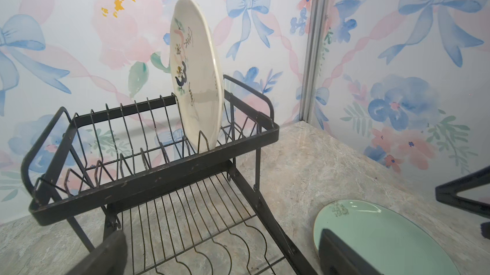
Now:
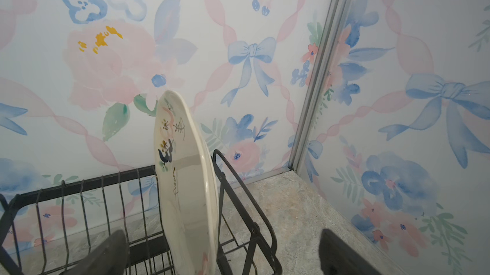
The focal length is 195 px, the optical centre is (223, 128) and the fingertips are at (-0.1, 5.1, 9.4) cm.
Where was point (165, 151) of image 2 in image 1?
[180, 76]
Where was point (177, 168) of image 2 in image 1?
[191, 79]
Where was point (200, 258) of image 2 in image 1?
[209, 113]
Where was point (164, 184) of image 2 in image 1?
[184, 105]
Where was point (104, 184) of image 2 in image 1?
[138, 110]
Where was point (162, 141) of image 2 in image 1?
[178, 67]
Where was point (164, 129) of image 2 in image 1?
[178, 54]
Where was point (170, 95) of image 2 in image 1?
[180, 3]
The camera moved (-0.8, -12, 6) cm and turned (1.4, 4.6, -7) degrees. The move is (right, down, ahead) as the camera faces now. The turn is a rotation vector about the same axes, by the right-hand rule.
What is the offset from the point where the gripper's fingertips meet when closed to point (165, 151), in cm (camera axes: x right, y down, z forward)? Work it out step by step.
Same point in image 1: (180, 76)
Lens distortion: small, but non-square pixels can throw off triangulation
Estimated depth ≈ 28.2 cm
Right of the camera ≈ -8.3 cm
Down from the camera ≈ 3.2 cm
From the fingertips = (right, down, depth) − fingertips = (-8.3, 3.2, 28.2) − (-0.1, 5.1, 9.4) = (-8.2, -1.9, 18.8) cm
Would closing now pinch that exact spot? no
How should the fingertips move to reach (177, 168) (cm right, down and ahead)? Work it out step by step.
Same point in image 1: (191, 79)
Lens distortion: small
Without the rotation = (191, 79) rotated by (-1.4, -4.6, 7) degrees = (181, 79)
Shift in y = 79 − 168 = -89 px
Pixels from centre = 79 − 128 = -49 px
Depth = (focal length × move down − pixels from centre × move ahead) / shift = (195 × (-12) − (-49) × 6) / (-89) = (-2340 − (-294)) / (-89) = -2046 / (-89) = 23.0 cm
Right of the camera ≈ -5.3 cm
Down from the camera ≈ 4.4 cm
From the fingertips = (right, down, depth) − fingertips = (-5.3, 4.4, 23.0) − (-0.1, 5.1, 9.4) = (-5.2, -0.7, 13.6) cm
Would closing now pinch that exact spot? no
